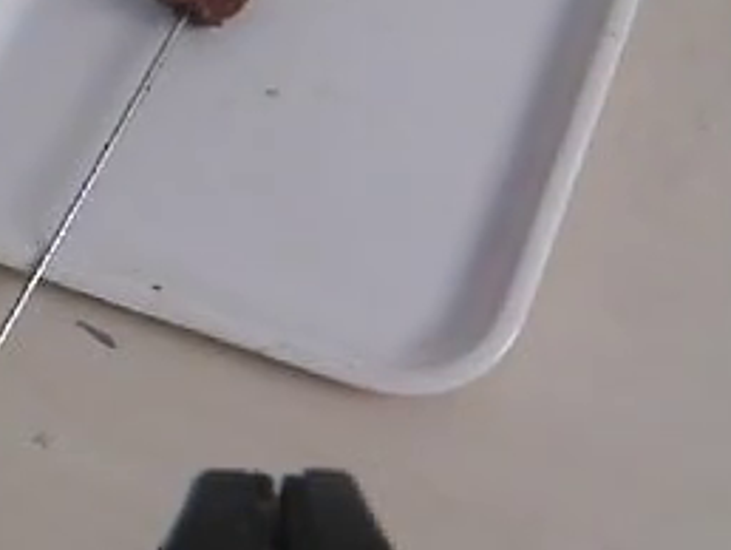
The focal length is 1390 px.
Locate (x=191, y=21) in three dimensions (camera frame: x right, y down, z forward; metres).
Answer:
(-0.052, -0.076, 0.413)

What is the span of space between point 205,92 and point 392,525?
0.448 feet

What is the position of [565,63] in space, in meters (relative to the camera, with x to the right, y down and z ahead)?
(0.056, -0.059, 0.391)

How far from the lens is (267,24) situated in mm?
411

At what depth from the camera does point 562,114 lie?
0.385 m

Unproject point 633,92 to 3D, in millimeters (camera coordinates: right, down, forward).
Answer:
(74, -51, 389)

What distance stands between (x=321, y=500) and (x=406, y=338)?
10.29 inches

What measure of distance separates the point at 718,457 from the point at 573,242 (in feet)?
0.215

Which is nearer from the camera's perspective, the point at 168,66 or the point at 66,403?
the point at 66,403

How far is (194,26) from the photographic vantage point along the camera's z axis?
414 millimetres

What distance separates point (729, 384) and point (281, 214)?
125 millimetres

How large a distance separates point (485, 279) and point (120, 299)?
100mm

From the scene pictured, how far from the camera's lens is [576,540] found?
353mm

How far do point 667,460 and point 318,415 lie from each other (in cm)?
8.8

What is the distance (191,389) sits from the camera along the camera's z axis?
1.241ft

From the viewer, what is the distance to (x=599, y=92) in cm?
38.2

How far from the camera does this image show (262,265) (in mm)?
384

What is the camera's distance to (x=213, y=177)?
0.395 m

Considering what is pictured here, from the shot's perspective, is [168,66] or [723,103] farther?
[168,66]

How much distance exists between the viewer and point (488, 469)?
36.1cm

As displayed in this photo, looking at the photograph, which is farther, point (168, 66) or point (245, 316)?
point (168, 66)
